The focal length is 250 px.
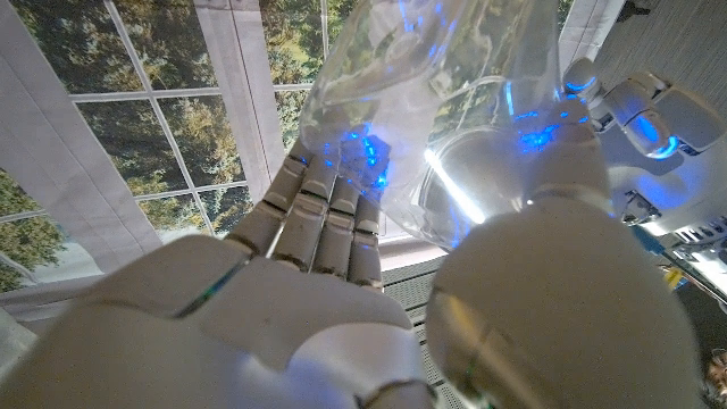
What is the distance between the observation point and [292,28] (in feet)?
1.56

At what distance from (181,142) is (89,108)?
0.13 meters

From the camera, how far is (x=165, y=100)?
18.63 inches

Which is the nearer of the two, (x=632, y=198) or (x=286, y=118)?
(x=632, y=198)

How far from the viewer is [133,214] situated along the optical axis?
57.3 centimetres

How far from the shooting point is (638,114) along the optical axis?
0.19 meters

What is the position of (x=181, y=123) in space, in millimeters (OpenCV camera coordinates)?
(-369, -165, 502)

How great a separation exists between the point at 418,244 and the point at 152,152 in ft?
2.56

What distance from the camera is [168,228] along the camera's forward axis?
0.62 m

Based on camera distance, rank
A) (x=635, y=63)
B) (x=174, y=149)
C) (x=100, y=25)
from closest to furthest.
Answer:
(x=100, y=25) < (x=174, y=149) < (x=635, y=63)

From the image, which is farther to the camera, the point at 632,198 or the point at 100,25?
the point at 100,25

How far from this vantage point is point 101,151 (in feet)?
1.60

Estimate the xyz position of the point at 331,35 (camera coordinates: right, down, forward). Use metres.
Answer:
(-0.073, -0.325, 0.503)

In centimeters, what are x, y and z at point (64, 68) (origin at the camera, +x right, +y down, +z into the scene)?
(-48.5, -21.4, 40.7)

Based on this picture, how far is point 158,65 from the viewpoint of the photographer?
17.41 inches

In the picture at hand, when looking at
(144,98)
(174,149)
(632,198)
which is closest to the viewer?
(632,198)

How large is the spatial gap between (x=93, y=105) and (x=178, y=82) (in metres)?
0.14

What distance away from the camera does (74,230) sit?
55.3 centimetres

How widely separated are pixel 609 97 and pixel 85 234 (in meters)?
0.90

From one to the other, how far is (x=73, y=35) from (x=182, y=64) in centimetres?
13.6

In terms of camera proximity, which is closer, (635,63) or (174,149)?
(174,149)

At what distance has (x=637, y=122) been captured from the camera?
7.48 inches

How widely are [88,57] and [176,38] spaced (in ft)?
0.44
